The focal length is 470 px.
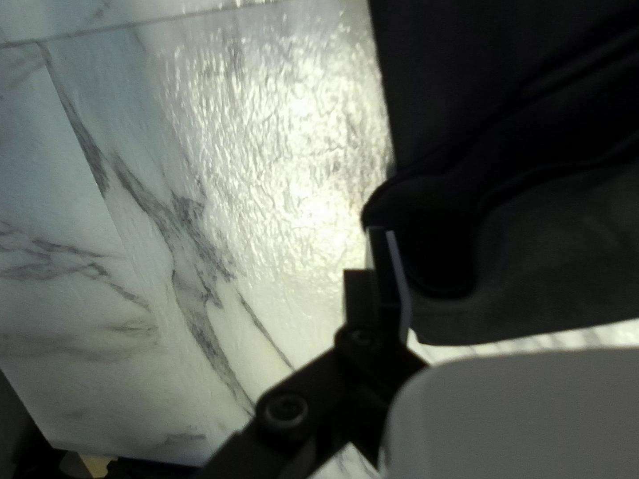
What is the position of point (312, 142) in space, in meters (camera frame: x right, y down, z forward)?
(-0.003, -0.042, 0.213)

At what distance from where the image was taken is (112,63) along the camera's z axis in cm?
21.9

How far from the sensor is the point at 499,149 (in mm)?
188

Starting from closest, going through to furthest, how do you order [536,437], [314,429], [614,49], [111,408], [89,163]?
[536,437] → [314,429] → [614,49] → [89,163] → [111,408]

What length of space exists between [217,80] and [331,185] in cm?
6.6

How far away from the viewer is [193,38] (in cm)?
20.4

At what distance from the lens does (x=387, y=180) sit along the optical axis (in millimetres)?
209

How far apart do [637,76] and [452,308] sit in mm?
118

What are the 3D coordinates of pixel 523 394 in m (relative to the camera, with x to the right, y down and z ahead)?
(0.032, 0.024, 0.075)

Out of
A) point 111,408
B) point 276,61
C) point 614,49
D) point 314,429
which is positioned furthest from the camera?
point 111,408

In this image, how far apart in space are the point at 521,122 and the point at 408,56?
4.9 centimetres

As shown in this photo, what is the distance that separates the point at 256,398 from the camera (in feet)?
1.024

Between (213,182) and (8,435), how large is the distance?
32.4cm

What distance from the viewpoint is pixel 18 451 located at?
41.0 centimetres

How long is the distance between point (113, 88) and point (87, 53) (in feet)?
0.057

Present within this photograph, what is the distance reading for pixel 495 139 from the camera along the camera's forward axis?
18.7 cm

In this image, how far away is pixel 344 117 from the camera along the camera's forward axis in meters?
0.204

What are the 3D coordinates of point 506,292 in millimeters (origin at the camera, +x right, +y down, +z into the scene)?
(85, 24, 219)

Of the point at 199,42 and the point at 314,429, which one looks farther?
the point at 199,42

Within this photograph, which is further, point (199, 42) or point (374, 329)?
point (199, 42)

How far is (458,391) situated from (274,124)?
0.161 m

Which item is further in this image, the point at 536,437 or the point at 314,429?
the point at 314,429

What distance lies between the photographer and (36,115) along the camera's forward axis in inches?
9.56
